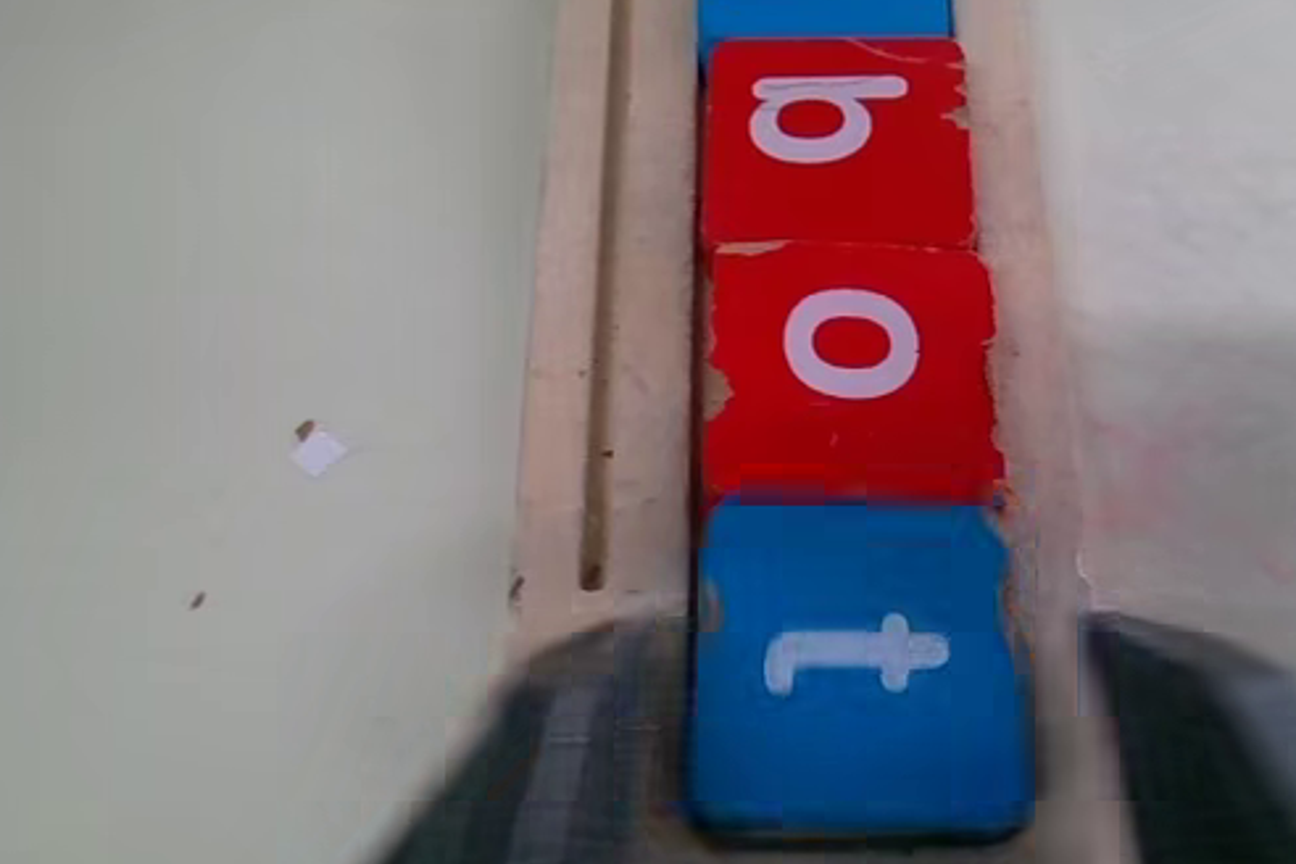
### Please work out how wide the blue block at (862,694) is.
About 2.9 centimetres.

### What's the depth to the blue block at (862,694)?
About 9.4 centimetres.

